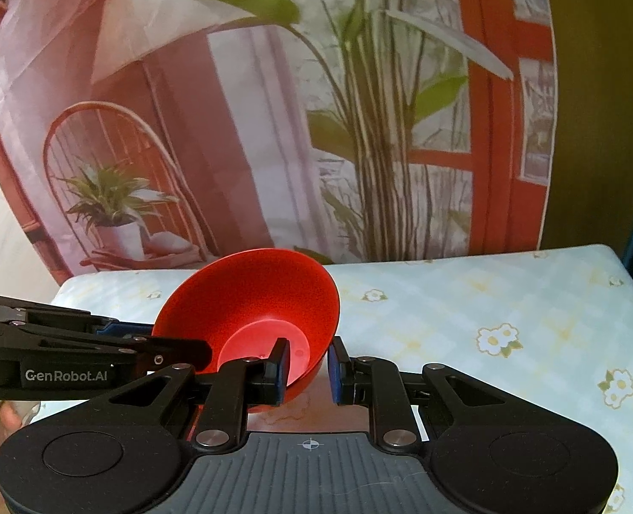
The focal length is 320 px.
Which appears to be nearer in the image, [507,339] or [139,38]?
[507,339]

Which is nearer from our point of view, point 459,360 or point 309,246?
point 459,360

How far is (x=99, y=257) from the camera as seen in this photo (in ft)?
2.09

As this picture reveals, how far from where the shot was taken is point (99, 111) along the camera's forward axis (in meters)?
0.39

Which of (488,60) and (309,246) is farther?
(309,246)

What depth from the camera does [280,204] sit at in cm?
44.7

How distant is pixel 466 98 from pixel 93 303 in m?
0.63

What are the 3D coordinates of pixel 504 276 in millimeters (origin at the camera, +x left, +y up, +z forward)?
(-221, -21, 327)

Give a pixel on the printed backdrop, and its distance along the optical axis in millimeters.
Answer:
(279, 122), 367 millimeters

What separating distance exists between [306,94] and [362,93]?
6.5 centimetres

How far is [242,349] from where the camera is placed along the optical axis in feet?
0.62

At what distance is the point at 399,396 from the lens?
0.235 ft

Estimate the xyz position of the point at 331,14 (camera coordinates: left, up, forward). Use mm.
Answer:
(-18, 260, 268)

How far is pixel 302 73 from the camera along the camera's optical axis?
0.32 m

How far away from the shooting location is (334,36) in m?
0.28

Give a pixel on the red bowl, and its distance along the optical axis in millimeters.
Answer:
(254, 313), 203 millimeters

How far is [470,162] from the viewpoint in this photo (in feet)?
1.09

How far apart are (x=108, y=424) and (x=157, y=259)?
1.930ft

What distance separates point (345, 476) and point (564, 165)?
423 millimetres
